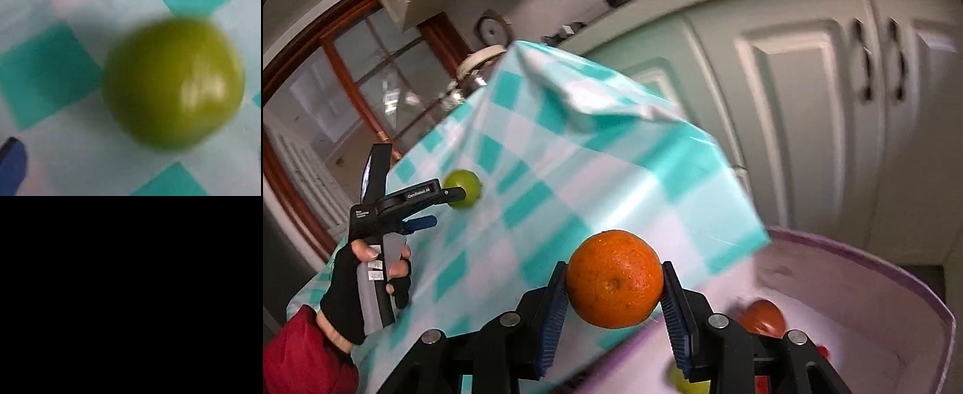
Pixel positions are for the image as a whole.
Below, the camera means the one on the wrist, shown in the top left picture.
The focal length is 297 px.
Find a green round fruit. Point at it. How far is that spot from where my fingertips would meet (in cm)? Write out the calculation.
Where the fingertips would meet: pixel (145, 137), depth ~ 13.1 cm
Green round fruit: pixel (174, 83), depth ~ 10.7 cm
Forward = object depth - fingertip depth = 10.7 - 13.1 = -2.4 cm
Right of the fingertips ~ 1.1 cm
Down from the fingertips ~ -2.7 cm
Total distance = sqrt(forward**2 + right**2 + down**2) = sqrt((-2.4)**2 + 1.1**2 + (-2.7)**2) = 3.8 cm
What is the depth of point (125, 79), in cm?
11.4
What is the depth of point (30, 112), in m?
0.15
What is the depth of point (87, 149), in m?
0.14
